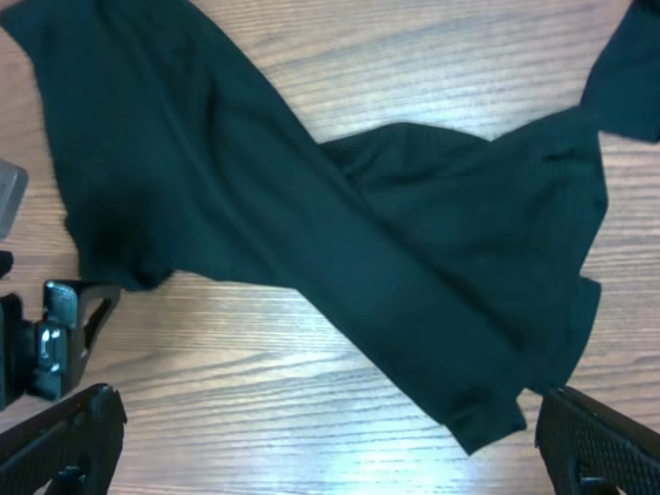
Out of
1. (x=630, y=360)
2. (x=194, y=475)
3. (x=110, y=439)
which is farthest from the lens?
(x=194, y=475)

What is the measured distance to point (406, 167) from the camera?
379mm

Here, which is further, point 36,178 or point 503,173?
point 36,178

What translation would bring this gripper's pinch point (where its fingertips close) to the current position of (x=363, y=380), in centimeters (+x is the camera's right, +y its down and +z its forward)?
(2.9, 7.9, 28.6)

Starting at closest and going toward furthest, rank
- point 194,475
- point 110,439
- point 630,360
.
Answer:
point 110,439, point 630,360, point 194,475

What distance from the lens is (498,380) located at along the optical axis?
362mm

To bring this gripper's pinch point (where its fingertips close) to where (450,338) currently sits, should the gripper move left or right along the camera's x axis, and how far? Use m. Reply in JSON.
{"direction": "right", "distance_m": 0.099}

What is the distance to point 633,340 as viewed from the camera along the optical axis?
349 millimetres

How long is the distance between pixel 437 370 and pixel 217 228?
226 millimetres

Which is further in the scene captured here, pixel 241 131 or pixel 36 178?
pixel 36 178

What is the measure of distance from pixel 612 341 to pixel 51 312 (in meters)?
0.396

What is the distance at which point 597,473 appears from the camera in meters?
0.077

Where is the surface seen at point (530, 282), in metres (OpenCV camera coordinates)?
(0.162, 0.028, 0.361)

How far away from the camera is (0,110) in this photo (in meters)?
0.442

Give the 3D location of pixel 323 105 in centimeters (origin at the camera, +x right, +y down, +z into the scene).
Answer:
(-0.5, -12.5, 39.2)

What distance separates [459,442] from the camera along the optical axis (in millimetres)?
367

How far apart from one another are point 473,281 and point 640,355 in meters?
0.139

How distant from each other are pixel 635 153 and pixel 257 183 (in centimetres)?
31.2

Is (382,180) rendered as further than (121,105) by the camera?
No

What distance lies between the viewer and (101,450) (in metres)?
0.087

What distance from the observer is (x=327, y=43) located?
15.48 inches

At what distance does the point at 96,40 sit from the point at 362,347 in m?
0.376

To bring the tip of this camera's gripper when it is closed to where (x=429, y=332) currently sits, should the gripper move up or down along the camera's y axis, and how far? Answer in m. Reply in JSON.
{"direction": "down", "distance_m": 0.036}

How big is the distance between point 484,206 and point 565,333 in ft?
0.394

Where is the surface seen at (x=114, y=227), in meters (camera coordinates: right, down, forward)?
(-0.200, -0.019, 0.414)

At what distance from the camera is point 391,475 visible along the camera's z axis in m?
0.376

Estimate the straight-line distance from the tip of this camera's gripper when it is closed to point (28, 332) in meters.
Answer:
0.221
